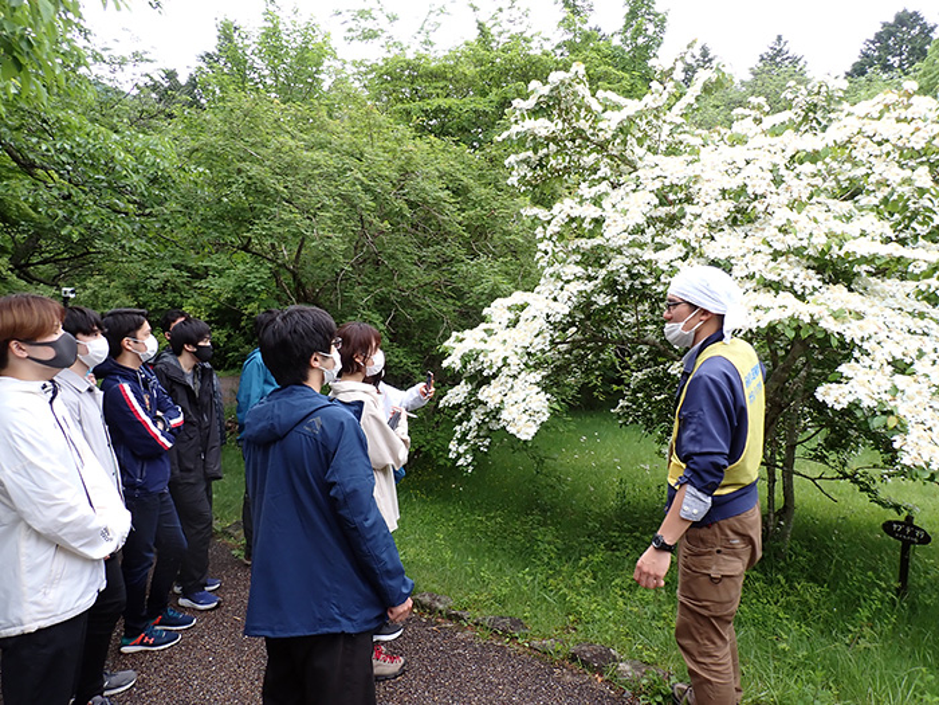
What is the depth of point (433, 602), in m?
3.830
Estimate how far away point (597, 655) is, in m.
3.122
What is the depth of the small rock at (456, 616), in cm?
366.6
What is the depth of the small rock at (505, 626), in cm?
349.6
